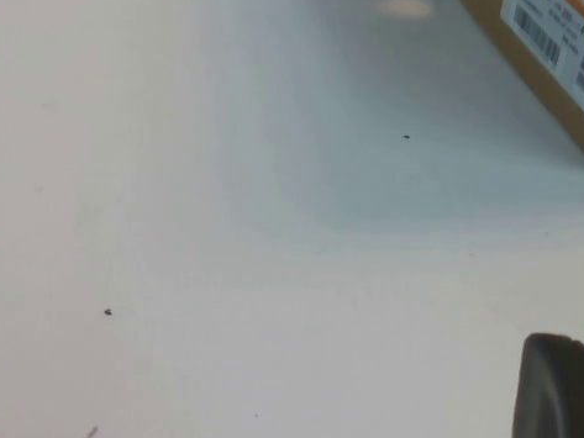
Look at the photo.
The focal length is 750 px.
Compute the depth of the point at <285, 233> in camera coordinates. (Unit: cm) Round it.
31
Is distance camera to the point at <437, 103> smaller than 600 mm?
yes
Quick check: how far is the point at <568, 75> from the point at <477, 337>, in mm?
153
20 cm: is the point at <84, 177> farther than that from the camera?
yes
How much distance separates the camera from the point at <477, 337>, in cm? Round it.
27
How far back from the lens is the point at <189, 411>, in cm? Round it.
24
